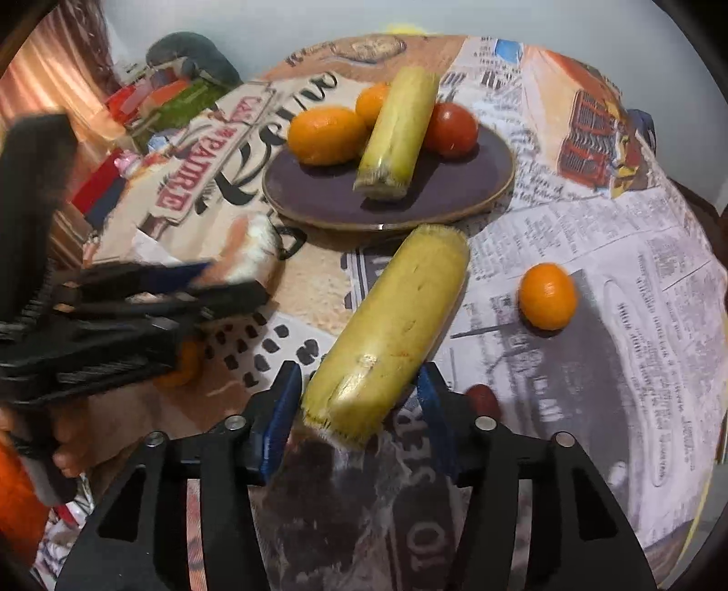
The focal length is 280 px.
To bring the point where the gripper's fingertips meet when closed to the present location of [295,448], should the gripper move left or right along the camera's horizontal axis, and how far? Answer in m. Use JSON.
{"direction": "left", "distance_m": 0.028}

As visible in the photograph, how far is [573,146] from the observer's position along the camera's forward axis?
0.572 ft

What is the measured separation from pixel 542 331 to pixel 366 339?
9.5 centimetres

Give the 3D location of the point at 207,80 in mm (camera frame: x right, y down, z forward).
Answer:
(-779, -1163, 983)

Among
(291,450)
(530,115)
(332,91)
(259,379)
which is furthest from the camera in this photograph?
(332,91)

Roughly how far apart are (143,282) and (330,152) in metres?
0.16

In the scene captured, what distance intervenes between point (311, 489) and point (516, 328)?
126 millimetres

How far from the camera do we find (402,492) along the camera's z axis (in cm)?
9.9

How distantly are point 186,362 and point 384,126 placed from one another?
18.1cm

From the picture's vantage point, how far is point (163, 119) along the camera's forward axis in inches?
35.50

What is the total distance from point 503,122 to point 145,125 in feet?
5.23

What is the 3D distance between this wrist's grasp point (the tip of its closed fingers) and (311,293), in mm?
56

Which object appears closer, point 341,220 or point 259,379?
point 259,379

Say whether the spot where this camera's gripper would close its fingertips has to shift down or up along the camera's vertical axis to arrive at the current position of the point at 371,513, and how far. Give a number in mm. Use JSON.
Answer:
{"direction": "down", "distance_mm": 54}

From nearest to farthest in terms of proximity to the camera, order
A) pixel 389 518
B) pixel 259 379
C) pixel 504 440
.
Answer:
pixel 504 440 → pixel 389 518 → pixel 259 379

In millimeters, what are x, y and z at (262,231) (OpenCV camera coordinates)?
(-58, -43, 164)

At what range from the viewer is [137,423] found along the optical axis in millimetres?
132

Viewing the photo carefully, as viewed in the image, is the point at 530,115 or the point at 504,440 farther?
the point at 530,115

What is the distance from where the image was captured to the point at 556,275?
0.368 feet

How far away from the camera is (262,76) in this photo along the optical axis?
1.207 feet

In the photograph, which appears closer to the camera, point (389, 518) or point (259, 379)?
point (389, 518)

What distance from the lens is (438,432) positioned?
8.0cm

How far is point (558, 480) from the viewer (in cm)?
4.6

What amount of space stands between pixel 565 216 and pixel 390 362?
16.0cm

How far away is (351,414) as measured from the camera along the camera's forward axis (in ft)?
0.31

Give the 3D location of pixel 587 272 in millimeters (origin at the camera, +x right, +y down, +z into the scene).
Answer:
(141, -18, 128)

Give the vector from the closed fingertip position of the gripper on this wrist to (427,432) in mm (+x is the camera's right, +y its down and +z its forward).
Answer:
(30, 22, -17)
